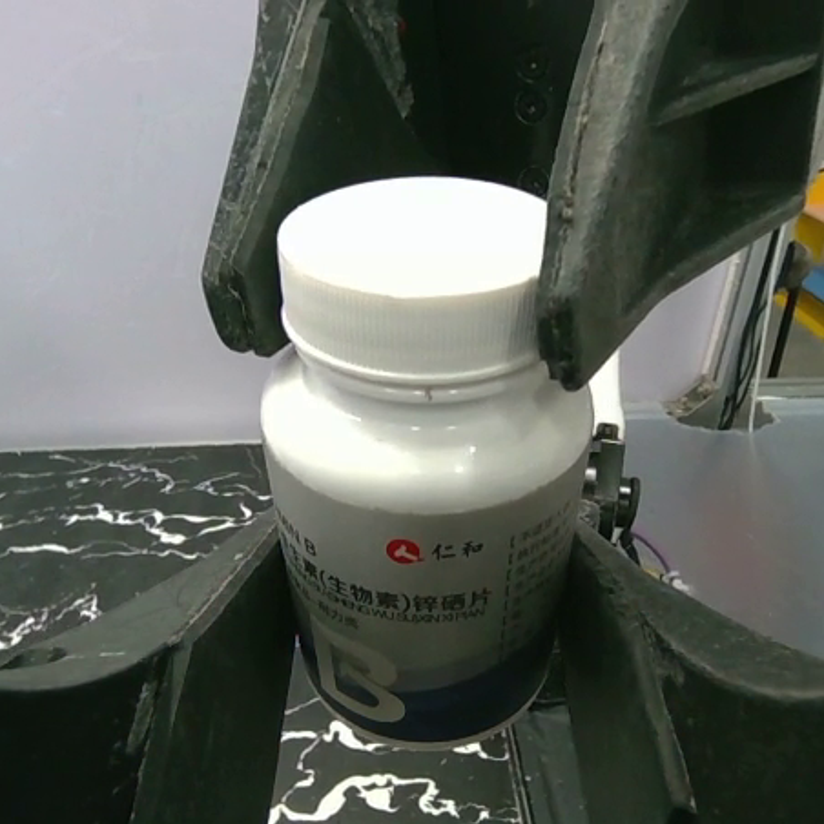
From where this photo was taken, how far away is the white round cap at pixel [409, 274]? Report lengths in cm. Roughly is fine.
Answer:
approximately 8 cm
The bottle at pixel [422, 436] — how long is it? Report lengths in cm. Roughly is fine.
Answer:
approximately 9 cm
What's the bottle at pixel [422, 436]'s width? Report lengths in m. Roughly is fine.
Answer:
approximately 0.05 m
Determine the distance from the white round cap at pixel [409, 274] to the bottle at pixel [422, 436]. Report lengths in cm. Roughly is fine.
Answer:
approximately 2 cm
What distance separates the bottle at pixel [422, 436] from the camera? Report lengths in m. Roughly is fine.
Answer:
approximately 0.09 m
